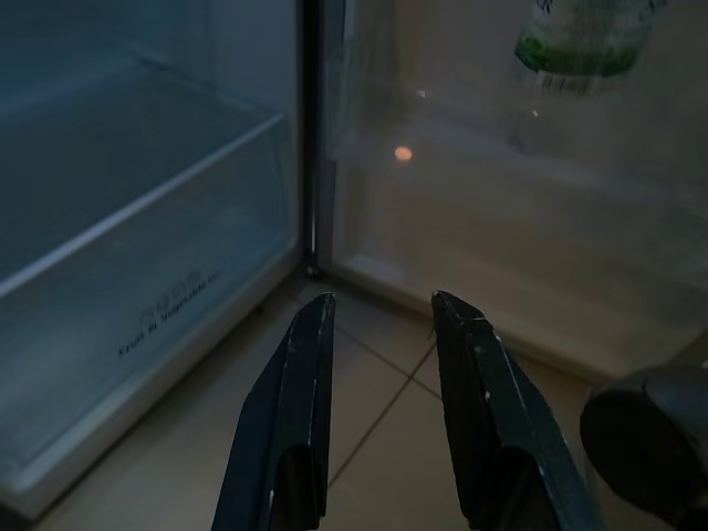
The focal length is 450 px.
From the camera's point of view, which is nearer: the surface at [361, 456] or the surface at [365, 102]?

The surface at [365, 102].

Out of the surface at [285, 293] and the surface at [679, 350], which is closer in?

The surface at [679, 350].

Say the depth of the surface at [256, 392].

Around 76 millimetres.

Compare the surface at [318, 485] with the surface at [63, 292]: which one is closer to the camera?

The surface at [318, 485].

